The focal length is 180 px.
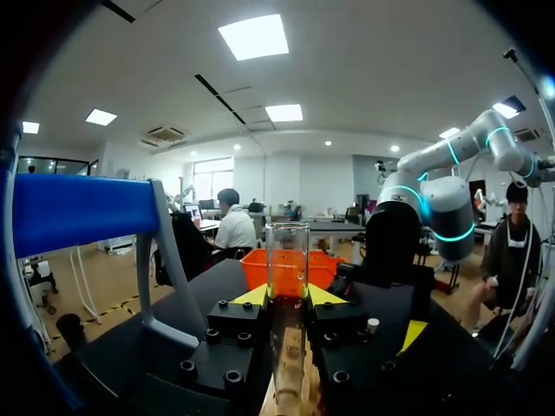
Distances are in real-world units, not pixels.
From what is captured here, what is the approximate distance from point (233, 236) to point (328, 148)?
3972 millimetres

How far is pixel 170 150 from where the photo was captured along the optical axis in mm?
3877

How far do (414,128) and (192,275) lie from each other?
4352mm

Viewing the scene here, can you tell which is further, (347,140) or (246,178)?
(246,178)

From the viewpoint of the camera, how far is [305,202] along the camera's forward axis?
203.57 inches

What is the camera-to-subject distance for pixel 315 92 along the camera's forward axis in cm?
223.3

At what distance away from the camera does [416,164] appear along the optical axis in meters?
0.529

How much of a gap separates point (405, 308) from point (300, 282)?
0.417m

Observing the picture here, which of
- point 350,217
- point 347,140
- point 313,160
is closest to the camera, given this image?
point 347,140

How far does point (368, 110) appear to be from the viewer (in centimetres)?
257.7

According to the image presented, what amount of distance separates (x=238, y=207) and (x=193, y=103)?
2.032 m

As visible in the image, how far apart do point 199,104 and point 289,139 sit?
2336mm

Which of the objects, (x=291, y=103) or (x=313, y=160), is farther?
(x=313, y=160)

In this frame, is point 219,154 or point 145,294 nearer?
point 145,294

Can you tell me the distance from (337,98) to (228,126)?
89.56 inches

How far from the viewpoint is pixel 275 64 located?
63.39 inches

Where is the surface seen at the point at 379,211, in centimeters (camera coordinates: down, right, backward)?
(-0.6, 10.7, -19.5)

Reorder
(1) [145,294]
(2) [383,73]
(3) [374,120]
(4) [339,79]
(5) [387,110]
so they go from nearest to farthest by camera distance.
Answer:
1. (1) [145,294]
2. (2) [383,73]
3. (4) [339,79]
4. (5) [387,110]
5. (3) [374,120]

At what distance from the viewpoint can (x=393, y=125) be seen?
2.953 meters

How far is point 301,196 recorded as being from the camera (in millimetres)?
5171

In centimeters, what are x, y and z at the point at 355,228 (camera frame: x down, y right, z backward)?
(11.6, 71.3, -180.5)

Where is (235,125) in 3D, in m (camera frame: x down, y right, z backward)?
(-1.890, -1.052, -3.349)

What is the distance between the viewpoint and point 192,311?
21.2 centimetres
